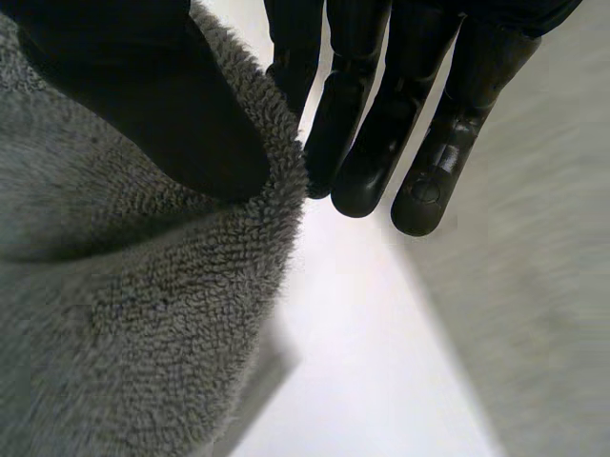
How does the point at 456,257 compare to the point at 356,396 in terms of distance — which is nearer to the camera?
the point at 356,396

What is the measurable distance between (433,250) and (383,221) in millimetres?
96

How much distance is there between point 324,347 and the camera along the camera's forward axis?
15.42 inches

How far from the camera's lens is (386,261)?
585 millimetres

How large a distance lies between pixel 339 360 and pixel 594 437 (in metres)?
0.412

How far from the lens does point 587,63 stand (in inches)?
18.89

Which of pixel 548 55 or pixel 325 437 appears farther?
pixel 548 55

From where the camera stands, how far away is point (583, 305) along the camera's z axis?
20.01 inches

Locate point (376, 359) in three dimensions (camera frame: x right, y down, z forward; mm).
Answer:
(90, 161, 448)

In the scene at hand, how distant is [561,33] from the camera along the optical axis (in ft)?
1.612

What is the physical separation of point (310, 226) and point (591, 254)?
380mm

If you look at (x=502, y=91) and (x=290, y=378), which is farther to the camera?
(x=502, y=91)

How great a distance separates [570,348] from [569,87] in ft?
1.179

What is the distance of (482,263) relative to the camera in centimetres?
57.7

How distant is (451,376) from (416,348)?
9.8 centimetres

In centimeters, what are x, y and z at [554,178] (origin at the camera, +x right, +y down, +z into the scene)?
(34.8, -6.5, 51.2)

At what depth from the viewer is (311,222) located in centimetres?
47.5

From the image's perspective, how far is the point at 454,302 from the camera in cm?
60.8

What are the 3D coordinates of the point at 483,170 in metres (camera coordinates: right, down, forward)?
(0.274, -0.082, 0.563)

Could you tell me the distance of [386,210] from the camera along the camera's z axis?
634 millimetres

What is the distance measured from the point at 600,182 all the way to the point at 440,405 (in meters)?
0.364
